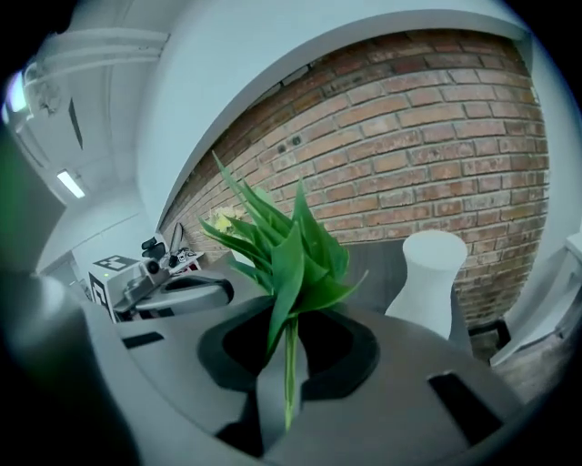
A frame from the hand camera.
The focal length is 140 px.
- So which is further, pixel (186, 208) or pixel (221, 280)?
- Pixel (186, 208)
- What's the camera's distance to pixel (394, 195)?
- 0.380 m
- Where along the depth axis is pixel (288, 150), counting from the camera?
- 0.496 m
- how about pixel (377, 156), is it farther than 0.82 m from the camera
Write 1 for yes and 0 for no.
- 0
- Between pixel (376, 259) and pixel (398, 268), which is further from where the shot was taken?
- Pixel (376, 259)
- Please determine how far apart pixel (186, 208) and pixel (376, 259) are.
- 1.629 m
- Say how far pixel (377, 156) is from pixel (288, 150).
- 0.323 m
